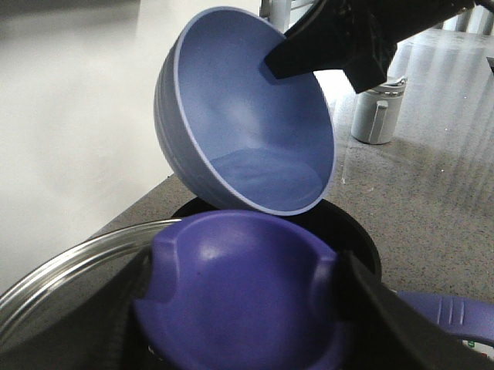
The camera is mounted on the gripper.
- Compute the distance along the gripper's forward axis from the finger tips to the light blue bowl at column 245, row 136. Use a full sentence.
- The forward distance from the fingertips along the gripper's axis to the light blue bowl at column 245, row 136 is 207 millimetres.
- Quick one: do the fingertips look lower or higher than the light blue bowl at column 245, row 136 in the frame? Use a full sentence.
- The fingertips are lower in the frame.
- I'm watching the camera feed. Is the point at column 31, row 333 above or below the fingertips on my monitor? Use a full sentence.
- The point at column 31, row 333 appears below the fingertips in the shot.
